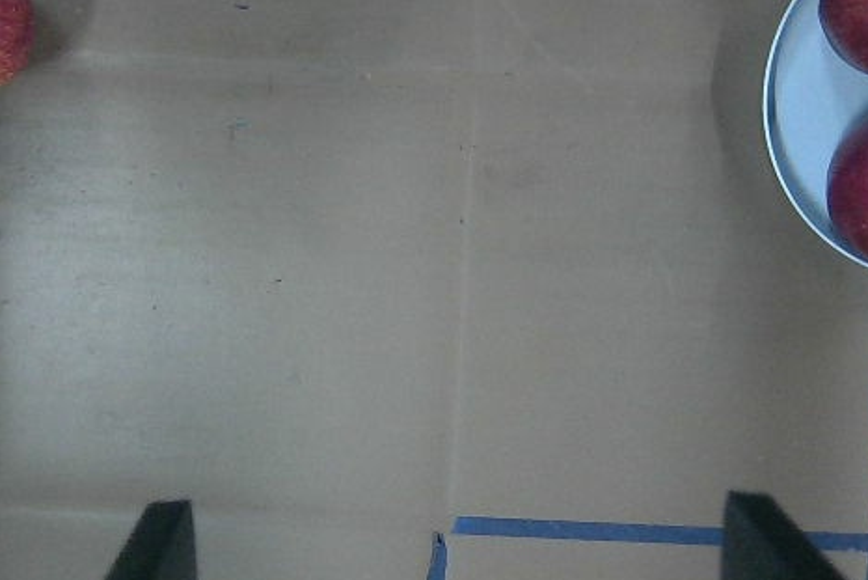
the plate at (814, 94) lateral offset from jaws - right by 199mm
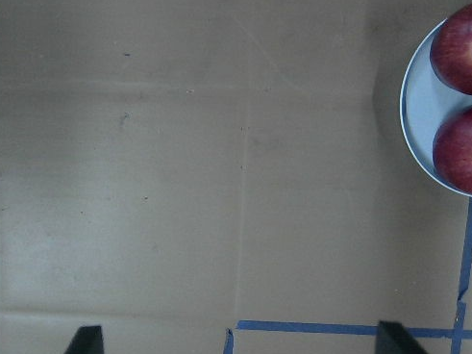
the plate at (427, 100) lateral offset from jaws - right by 200mm
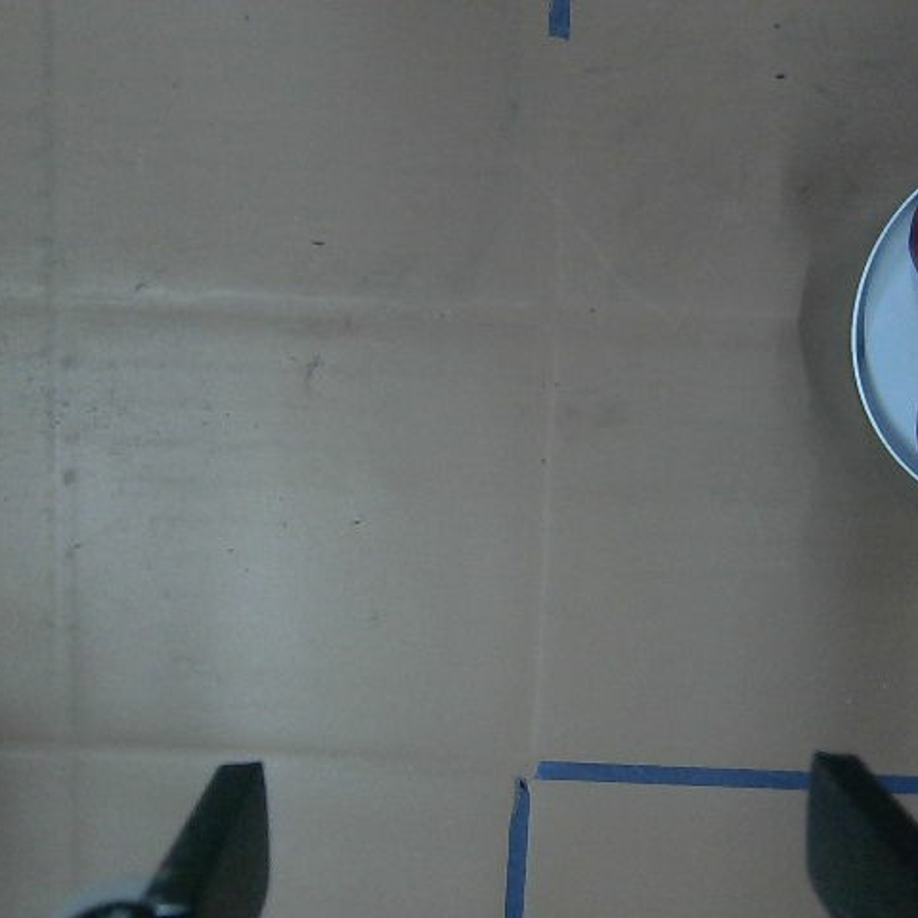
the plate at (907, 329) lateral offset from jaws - right by 201mm
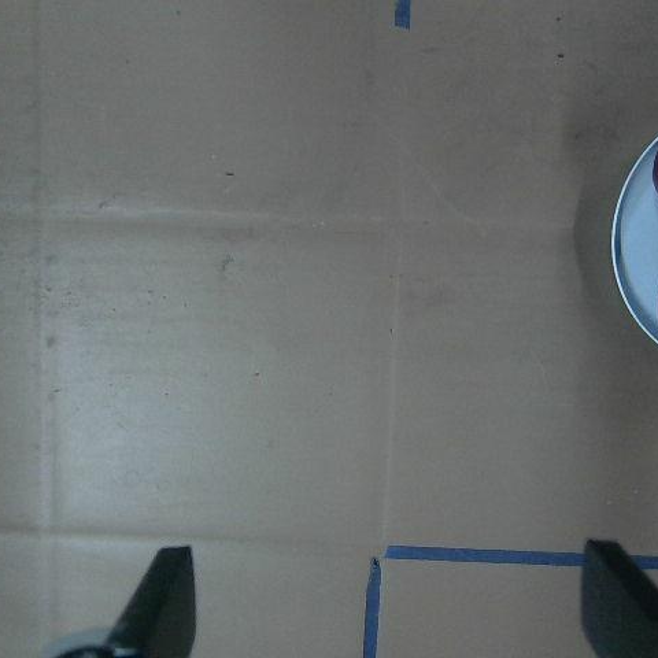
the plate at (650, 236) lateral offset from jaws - right by 200mm
